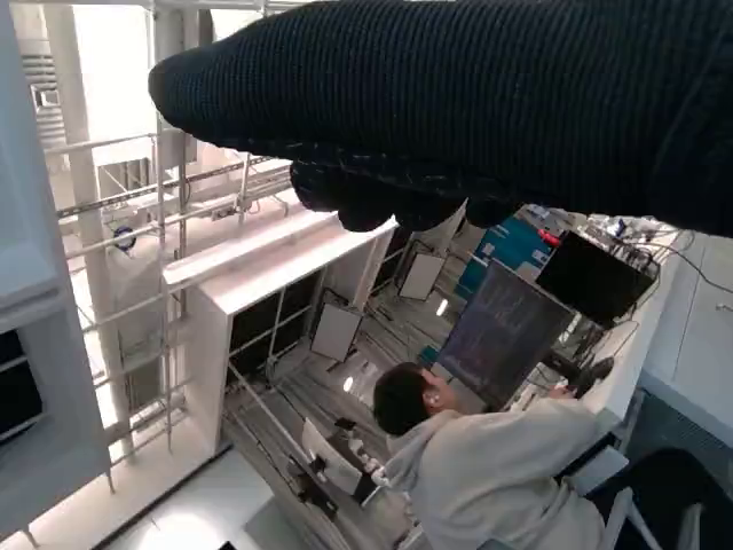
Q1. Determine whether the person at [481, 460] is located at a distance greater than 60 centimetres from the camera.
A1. Yes

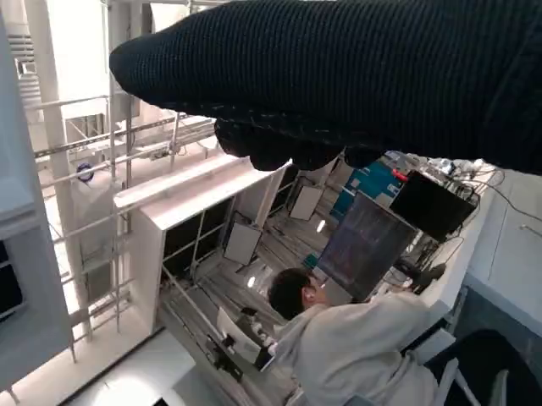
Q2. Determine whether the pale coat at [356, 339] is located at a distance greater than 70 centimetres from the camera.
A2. Yes

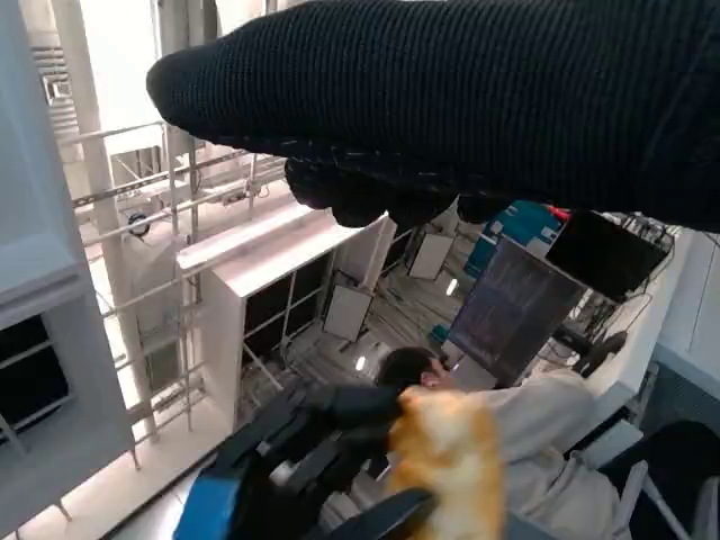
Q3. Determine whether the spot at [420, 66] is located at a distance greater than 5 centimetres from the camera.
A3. Yes

